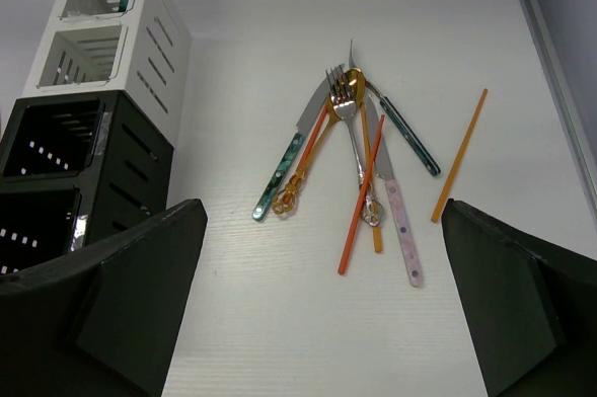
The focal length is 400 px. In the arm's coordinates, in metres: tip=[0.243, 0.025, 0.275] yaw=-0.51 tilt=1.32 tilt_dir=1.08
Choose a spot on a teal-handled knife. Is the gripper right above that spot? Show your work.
Teal-handled knife: pixel (311, 110)
Going straight down, the gripper lands at: (346, 299)
Error right in the picture ≈ -0.037 m
Error up in the picture ≈ 0.223 m
Picture right, in the arm's axes = (cos(yaw), sin(yaw)) = (cos(-0.51), sin(-0.51)) = (0.873, -0.488)
Picture up, in the arm's axes = (-sin(yaw), cos(yaw)) = (0.488, 0.873)
Move = error right · picture right + error up · picture up = -0.037 · (0.873, -0.488) + 0.223 · (0.488, 0.873) = (0.077, 0.213) m
Target = tip + move = (0.243, 0.025) + (0.077, 0.213) = (0.320, 0.238) m
Distance to move = √(0.077² + 0.213²) = 0.226 m
Lined up (within 0.02 m)? 0.226 ≥ 0.02, so no
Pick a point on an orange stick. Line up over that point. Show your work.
Orange stick: pixel (377, 139)
Going straight down, the gripper lands at: (346, 299)
Error right in the picture ≈ 0.042 m
Error up in the picture ≈ 0.177 m
Picture right, in the arm's axes = (cos(yaw), sin(yaw)) = (cos(-0.51), sin(-0.51)) = (0.873, -0.488)
Picture up, in the arm's axes = (-sin(yaw), cos(yaw)) = (0.488, 0.873)
Move = error right · picture right + error up · picture up = 0.042 · (0.873, -0.488) + 0.177 · (0.488, 0.873) = (0.123, 0.134) m
Target = tip + move = (0.243, 0.025) + (0.123, 0.134) = (0.366, 0.159) m
Distance to move = √(0.123² + 0.134²) = 0.182 m
Lined up already (within 0.02 m)? 0.182 ≥ 0.02, so no
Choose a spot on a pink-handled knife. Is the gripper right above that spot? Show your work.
Pink-handled knife: pixel (383, 166)
Going straight down, the gripper lands at: (346, 299)
Error right in the picture ≈ 0.047 m
Error up in the picture ≈ 0.144 m
Picture right, in the arm's axes = (cos(yaw), sin(yaw)) = (cos(-0.51), sin(-0.51)) = (0.873, -0.488)
Picture up, in the arm's axes = (-sin(yaw), cos(yaw)) = (0.488, 0.873)
Move = error right · picture right + error up · picture up = 0.047 · (0.873, -0.488) + 0.144 · (0.488, 0.873) = (0.111, 0.103) m
Target = tip + move = (0.243, 0.025) + (0.111, 0.103) = (0.354, 0.128) m
Distance to move = √(0.111² + 0.103²) = 0.151 m
Lined up (within 0.02 m)? 0.151 ≥ 0.02, so no
